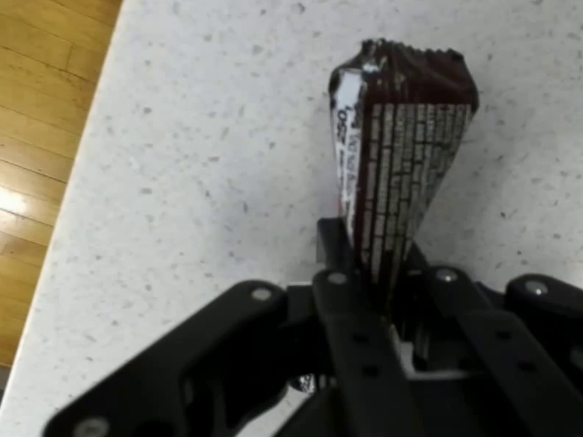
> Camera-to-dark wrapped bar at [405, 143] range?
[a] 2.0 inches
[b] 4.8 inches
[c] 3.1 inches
[b]
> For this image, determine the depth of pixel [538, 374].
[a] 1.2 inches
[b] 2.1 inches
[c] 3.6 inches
[c]
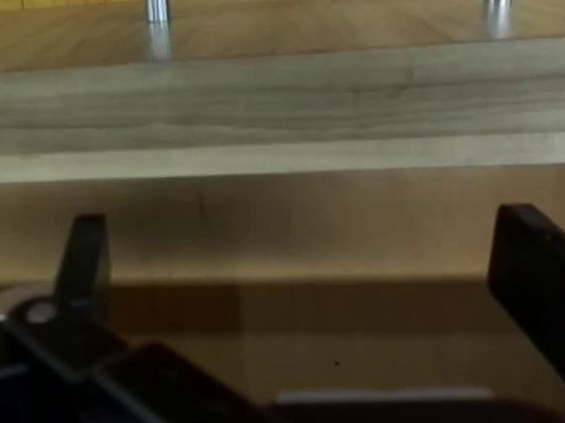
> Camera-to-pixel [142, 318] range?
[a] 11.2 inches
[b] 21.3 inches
[a]
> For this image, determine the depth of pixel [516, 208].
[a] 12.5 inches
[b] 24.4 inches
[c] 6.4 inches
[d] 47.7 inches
[c]
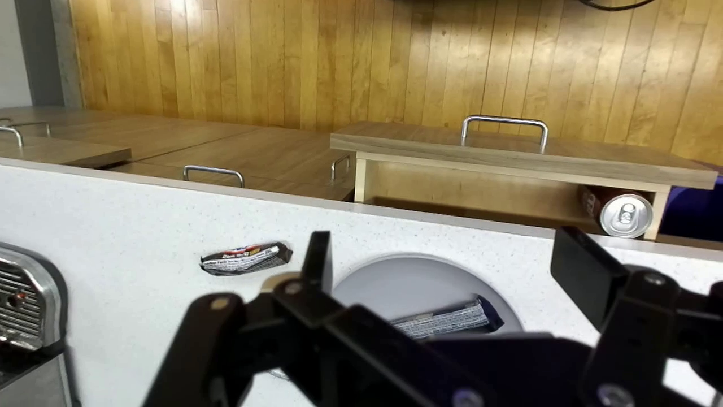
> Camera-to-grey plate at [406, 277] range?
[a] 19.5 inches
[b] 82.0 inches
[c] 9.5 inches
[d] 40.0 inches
[a]
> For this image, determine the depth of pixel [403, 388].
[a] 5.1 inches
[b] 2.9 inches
[b]
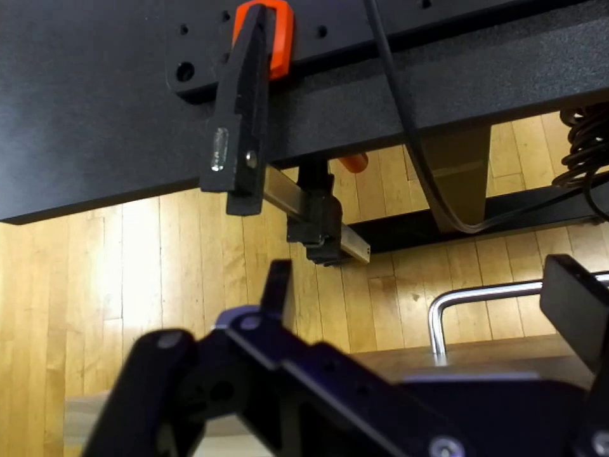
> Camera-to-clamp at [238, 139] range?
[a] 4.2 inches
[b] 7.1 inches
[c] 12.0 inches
[b]
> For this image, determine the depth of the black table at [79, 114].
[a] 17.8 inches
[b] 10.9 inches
[b]
